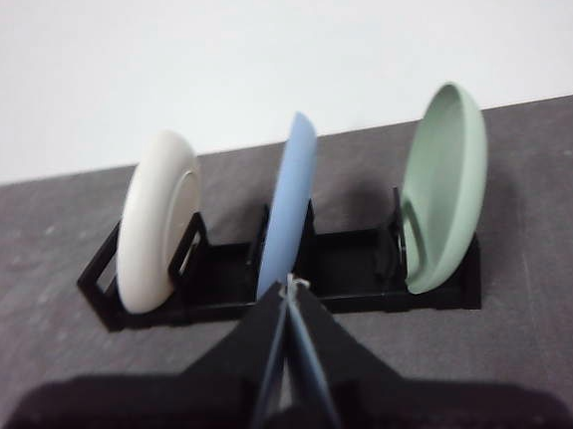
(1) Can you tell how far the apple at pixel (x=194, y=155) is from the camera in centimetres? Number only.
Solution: not found
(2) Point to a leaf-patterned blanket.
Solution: leaf-patterned blanket not visible
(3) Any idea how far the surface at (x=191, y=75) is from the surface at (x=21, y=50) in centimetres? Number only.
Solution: 30.2
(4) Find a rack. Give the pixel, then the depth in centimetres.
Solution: (x=226, y=277), 53.8 cm
